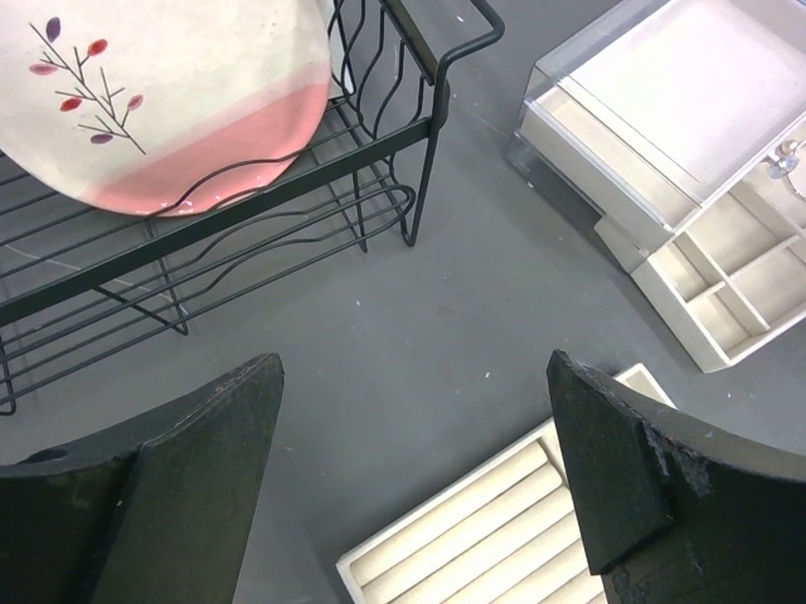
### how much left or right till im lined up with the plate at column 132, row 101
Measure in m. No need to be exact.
For the plate at column 132, row 101: 0.18 m to the left.

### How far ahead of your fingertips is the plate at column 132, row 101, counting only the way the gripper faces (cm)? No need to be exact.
The plate at column 132, row 101: 21 cm.

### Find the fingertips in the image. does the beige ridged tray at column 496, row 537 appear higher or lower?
In the image, the beige ridged tray at column 496, row 537 appears lower than the fingertips.

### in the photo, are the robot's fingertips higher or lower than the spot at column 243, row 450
In the photo, the robot's fingertips appear higher than the spot at column 243, row 450.

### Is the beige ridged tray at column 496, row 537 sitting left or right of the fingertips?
Should be right.

